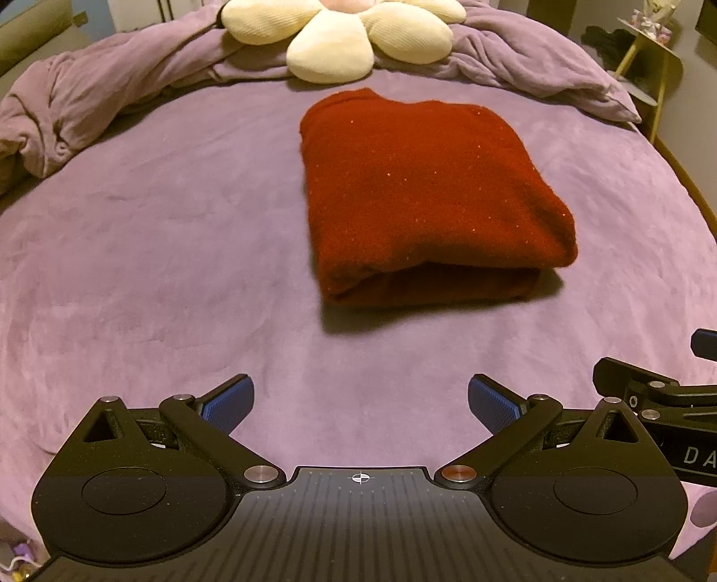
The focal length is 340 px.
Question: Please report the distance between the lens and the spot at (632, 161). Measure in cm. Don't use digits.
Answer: forty-one centimetres

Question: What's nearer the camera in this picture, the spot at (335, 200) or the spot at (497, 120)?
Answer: the spot at (335, 200)

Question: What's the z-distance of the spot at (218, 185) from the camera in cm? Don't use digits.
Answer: thirty-nine centimetres

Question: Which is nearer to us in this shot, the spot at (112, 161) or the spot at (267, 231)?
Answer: the spot at (267, 231)

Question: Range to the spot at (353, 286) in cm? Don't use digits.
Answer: twenty-five centimetres

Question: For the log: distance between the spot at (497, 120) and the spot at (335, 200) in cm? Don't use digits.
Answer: twenty-four centimetres

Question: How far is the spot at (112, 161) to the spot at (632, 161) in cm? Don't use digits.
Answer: ninety-three centimetres

